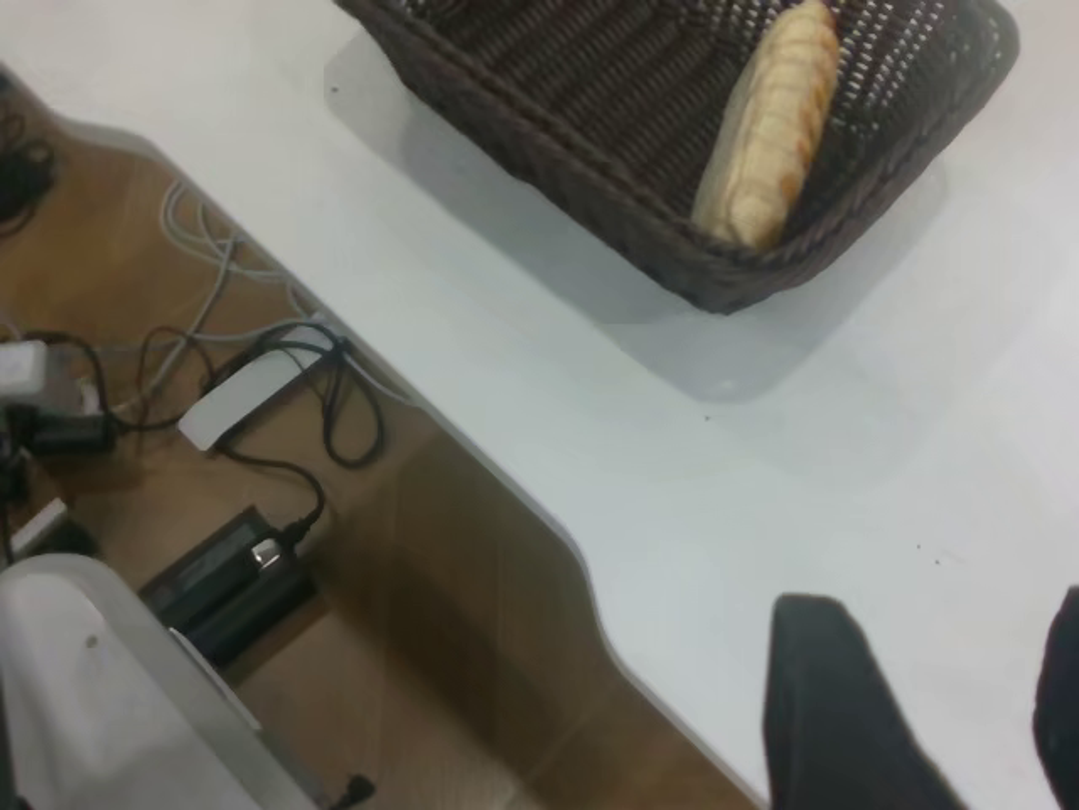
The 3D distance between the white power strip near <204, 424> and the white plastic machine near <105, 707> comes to 740 mm.
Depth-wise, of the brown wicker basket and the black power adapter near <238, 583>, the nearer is the brown wicker basket.
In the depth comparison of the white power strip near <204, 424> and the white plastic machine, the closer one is the white plastic machine.
